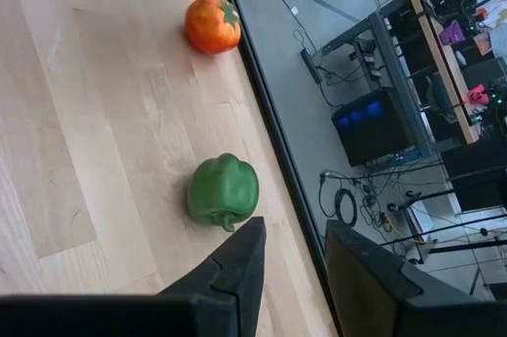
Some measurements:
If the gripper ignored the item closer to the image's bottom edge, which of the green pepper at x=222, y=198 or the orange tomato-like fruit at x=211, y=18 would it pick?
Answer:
The orange tomato-like fruit.
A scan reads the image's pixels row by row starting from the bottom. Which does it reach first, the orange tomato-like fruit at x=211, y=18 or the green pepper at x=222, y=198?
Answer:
The green pepper.
